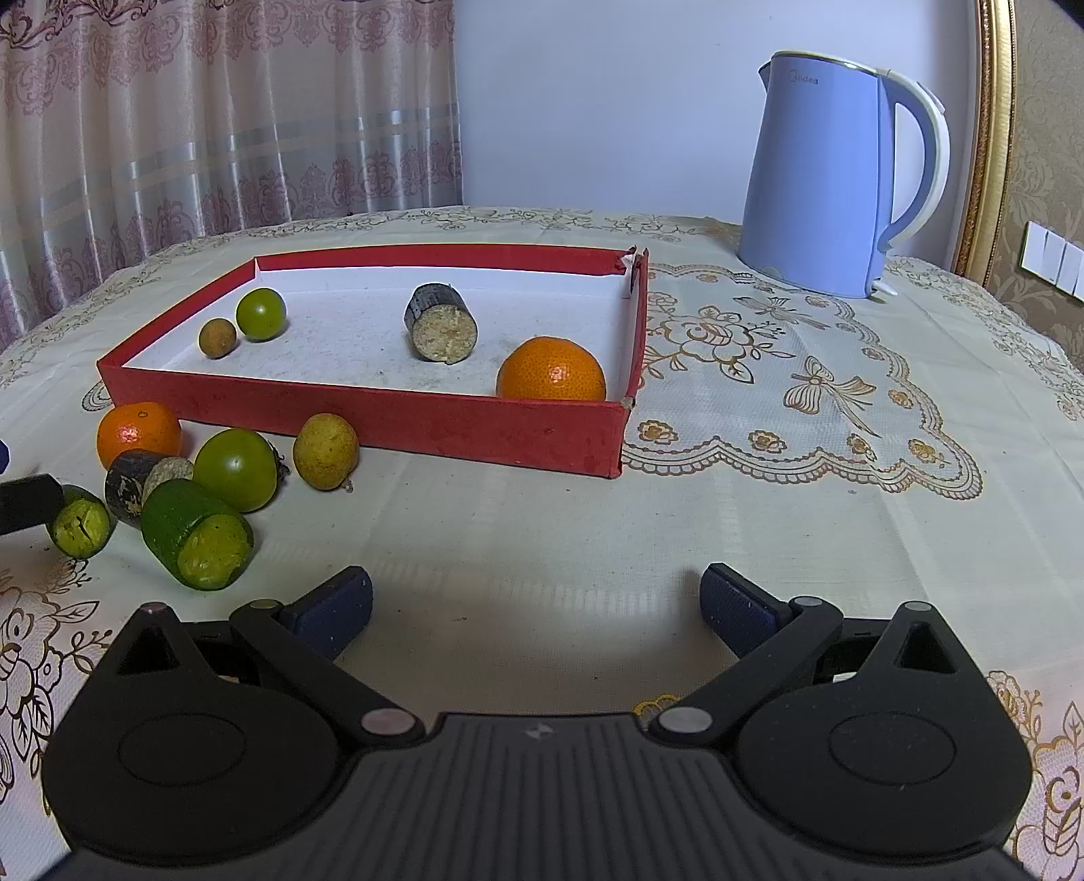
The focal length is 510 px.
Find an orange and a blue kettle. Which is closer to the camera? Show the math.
Orange: pixel (551, 368), depth ~ 19.0 cm
Blue kettle: pixel (818, 228), depth ~ 37.5 cm
Depths: 19.0 < 37.5
Answer: orange
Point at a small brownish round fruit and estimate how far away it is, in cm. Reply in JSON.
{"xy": [220, 335], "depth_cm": 27.4}
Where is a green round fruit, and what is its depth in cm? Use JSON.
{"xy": [261, 310], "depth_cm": 28.4}
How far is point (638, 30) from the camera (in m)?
0.80
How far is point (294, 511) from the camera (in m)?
0.18
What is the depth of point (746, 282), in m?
0.40
